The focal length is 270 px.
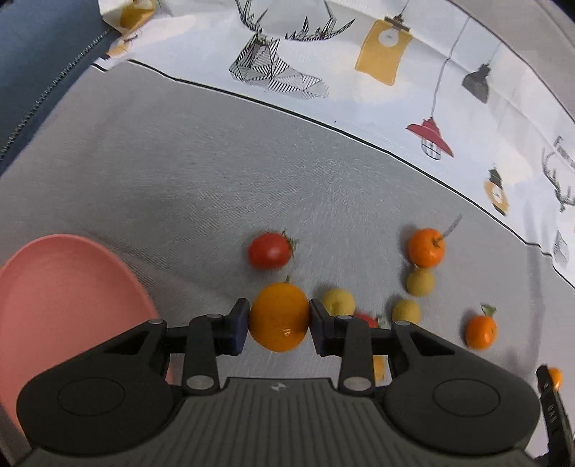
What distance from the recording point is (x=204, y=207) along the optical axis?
22.1 centimetres

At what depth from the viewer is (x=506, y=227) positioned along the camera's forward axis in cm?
28.3

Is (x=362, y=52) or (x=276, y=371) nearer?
(x=276, y=371)

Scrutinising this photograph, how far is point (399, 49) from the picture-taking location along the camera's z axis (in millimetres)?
285

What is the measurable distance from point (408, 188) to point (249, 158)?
6.76 inches

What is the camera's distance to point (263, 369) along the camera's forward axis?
0.188 metres

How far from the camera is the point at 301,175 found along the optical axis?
0.810 ft

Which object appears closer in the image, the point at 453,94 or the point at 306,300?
the point at 306,300

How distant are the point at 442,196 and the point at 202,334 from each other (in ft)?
0.983

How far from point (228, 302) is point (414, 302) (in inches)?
6.70

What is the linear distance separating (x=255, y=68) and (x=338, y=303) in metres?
0.284

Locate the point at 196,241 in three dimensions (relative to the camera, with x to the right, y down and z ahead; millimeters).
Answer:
(-68, 1, 211)

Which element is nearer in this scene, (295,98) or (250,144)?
(250,144)

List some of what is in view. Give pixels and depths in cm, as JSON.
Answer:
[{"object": "red tomato", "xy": [270, 250], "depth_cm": 20.2}, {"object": "pink plate", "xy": [54, 287], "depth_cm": 16.1}, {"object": "stemmed mandarin", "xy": [426, 248], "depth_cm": 21.9}, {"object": "leafed mandarin", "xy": [481, 330], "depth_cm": 20.7}, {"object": "large orange", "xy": [280, 316], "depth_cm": 13.1}]

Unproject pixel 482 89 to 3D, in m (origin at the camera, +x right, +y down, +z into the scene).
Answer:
(0.324, -0.243, 0.286)

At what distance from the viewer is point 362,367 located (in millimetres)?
67

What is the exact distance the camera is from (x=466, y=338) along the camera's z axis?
22.1 centimetres

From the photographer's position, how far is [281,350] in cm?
13.5
